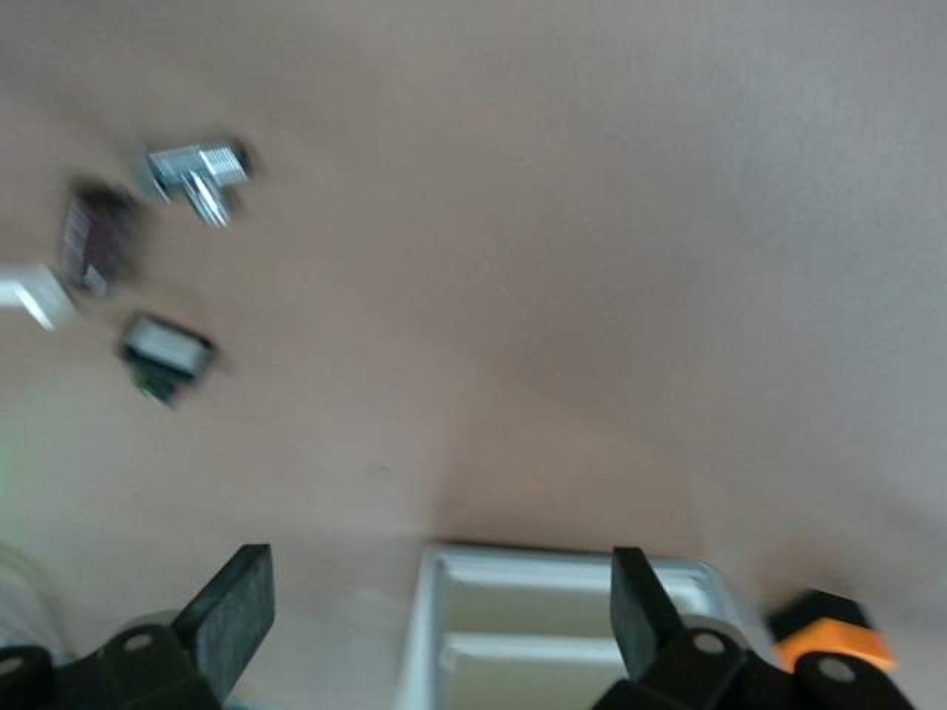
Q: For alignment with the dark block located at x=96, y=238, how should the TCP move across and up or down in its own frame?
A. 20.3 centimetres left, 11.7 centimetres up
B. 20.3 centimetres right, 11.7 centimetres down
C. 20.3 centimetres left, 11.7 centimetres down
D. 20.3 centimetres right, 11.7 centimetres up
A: A.
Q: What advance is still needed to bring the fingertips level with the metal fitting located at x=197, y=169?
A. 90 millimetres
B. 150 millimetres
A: B.
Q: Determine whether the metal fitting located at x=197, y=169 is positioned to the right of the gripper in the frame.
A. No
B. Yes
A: A.
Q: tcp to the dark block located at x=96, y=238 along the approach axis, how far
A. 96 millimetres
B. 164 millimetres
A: B.
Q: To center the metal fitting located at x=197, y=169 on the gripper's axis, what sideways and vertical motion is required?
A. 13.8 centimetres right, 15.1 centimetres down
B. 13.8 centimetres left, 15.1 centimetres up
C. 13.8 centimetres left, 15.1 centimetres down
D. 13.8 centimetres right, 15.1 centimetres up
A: B.
